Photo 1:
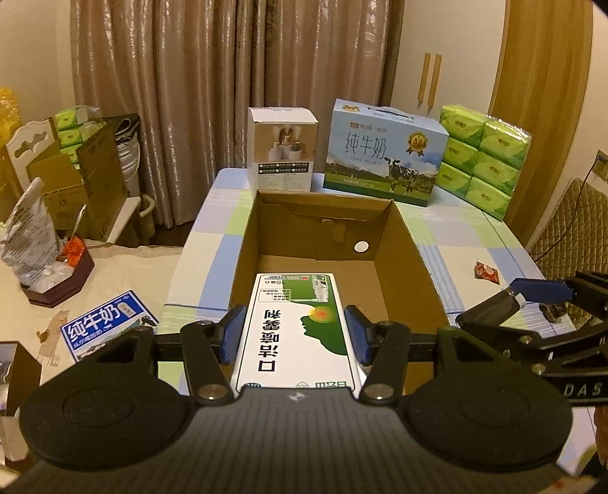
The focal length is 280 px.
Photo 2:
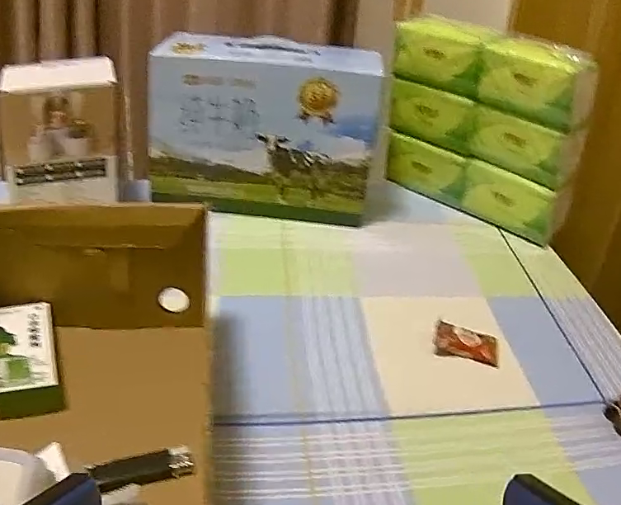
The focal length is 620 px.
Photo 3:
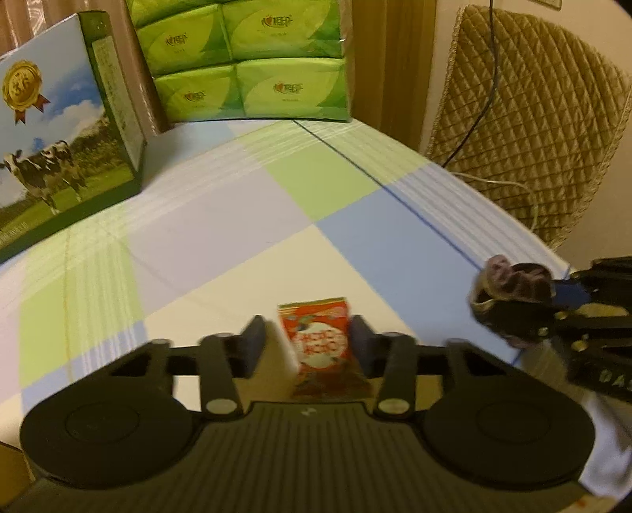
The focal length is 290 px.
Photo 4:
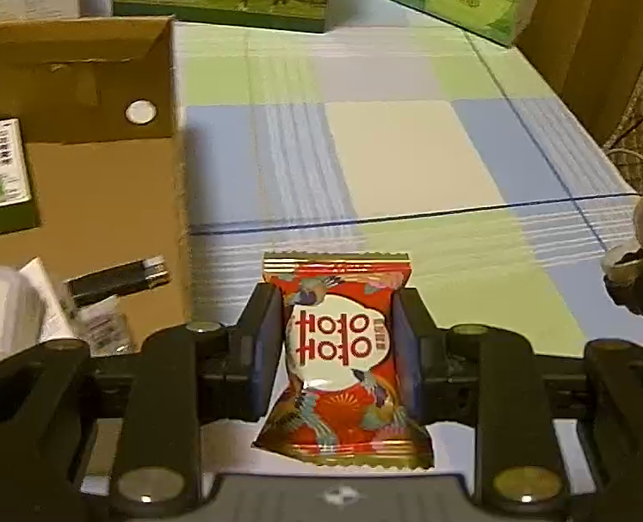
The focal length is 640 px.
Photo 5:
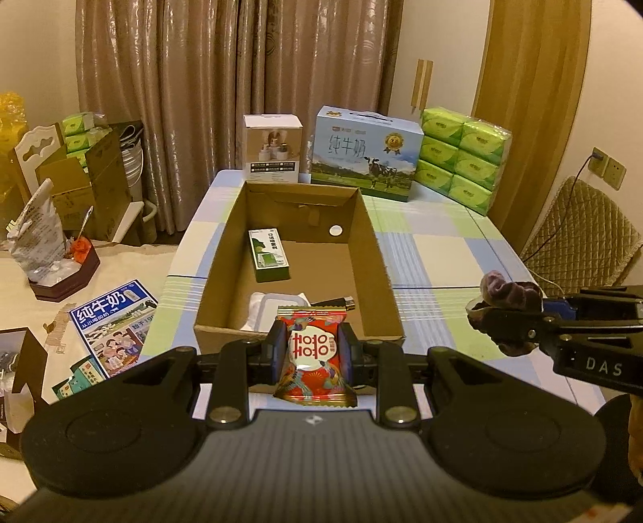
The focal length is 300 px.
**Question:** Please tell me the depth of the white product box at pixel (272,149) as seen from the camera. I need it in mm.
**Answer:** 673

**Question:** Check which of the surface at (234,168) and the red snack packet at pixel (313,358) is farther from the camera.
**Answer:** surface at (234,168)

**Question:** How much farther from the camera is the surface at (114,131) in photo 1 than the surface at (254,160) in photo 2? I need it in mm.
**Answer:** 333

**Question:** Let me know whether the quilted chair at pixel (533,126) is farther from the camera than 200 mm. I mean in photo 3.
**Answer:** Yes

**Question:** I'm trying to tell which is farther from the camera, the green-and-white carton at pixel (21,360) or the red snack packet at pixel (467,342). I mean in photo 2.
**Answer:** red snack packet

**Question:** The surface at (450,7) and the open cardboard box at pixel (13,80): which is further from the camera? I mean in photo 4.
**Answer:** surface at (450,7)

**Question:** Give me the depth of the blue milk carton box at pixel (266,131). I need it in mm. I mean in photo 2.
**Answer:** 723

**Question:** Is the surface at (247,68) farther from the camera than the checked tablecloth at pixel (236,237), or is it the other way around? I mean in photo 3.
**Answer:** surface at (247,68)

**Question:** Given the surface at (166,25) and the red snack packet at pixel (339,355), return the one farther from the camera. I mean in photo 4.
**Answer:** surface at (166,25)

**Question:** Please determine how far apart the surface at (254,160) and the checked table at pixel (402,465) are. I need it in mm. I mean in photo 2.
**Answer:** 423

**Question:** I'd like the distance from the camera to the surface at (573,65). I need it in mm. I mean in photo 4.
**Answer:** 1087

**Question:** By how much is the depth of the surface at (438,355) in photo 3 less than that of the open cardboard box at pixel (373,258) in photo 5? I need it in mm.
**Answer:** 338

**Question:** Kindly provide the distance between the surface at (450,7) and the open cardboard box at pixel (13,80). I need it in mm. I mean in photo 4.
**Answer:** 572

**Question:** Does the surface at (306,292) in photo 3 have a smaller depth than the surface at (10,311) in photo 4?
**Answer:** Yes

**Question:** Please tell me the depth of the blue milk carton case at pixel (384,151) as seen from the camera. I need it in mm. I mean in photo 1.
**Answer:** 604

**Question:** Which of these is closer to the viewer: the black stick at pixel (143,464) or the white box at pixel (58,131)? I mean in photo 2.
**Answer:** black stick

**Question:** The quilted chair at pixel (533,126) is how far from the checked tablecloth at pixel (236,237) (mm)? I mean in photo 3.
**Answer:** 609

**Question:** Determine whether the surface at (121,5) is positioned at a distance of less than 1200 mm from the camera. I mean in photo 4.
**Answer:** Yes

